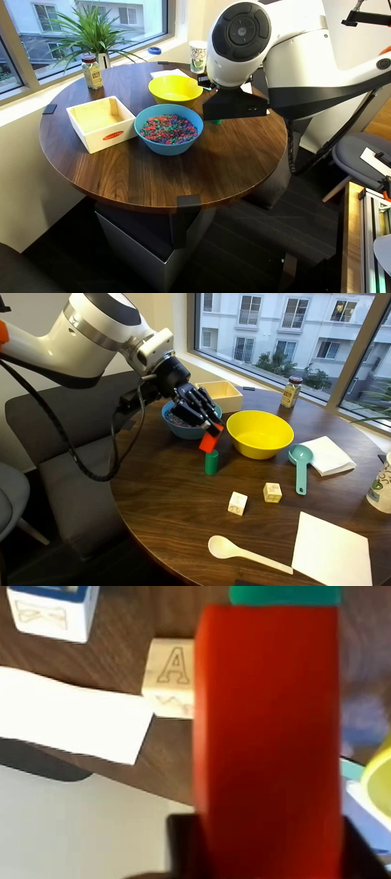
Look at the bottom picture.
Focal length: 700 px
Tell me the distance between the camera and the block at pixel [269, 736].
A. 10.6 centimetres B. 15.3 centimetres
B
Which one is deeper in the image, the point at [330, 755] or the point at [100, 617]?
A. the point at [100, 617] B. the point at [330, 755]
A
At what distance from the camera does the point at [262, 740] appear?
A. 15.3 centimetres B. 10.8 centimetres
A
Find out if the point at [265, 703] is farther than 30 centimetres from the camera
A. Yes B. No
B
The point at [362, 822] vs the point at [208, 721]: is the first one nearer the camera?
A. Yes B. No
B
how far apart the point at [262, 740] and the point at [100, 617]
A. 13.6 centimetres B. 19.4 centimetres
B
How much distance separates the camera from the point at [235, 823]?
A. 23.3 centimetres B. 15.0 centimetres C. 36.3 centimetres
B
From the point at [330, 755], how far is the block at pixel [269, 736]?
1.4 centimetres
